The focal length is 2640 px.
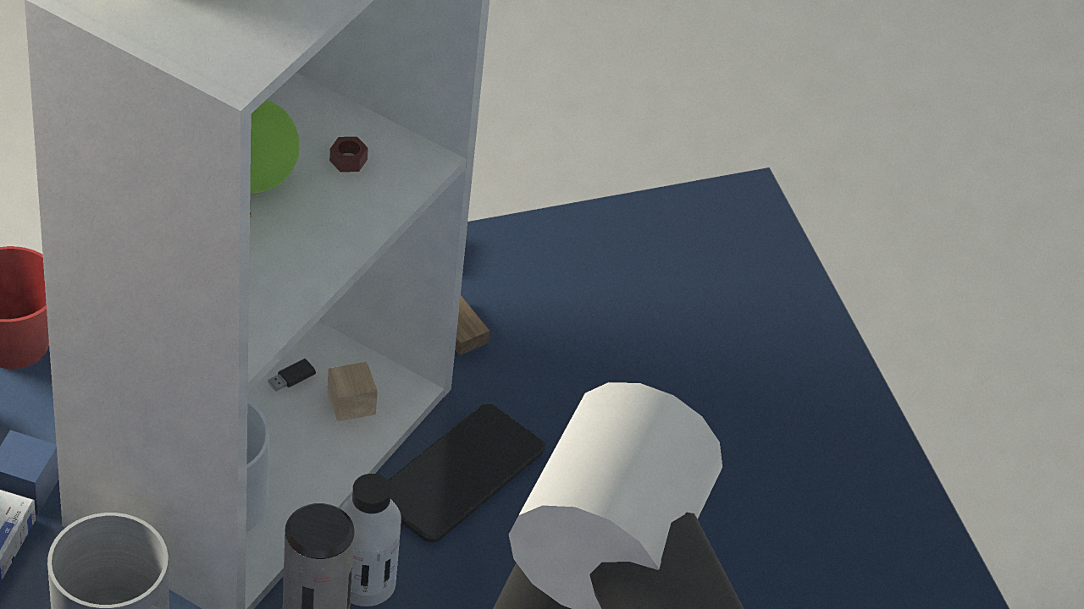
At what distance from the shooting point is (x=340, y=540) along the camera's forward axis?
79.18 inches

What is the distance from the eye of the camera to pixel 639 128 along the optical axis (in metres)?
3.486

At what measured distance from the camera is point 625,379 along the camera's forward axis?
232.5cm

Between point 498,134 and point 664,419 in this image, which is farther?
point 498,134

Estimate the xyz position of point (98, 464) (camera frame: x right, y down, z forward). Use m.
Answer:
(-0.347, 0.126, 2.068)

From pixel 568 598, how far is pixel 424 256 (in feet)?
1.990

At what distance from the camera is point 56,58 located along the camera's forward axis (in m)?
1.764

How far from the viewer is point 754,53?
3.606 metres

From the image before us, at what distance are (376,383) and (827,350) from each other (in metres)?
0.410

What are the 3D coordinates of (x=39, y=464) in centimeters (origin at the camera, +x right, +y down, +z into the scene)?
(-40.9, 13.1, 214.9)

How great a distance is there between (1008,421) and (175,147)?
65.86 inches

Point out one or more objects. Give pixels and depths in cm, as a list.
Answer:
- block (28, 468): 214.6 cm
- nut (351, 148): 206.7 cm

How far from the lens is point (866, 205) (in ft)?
11.243

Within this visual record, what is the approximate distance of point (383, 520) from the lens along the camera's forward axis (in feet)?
6.790

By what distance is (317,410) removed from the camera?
2254 mm

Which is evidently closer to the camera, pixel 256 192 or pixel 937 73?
pixel 256 192

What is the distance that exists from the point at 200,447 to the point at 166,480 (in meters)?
0.071

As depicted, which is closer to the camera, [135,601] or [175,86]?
[175,86]
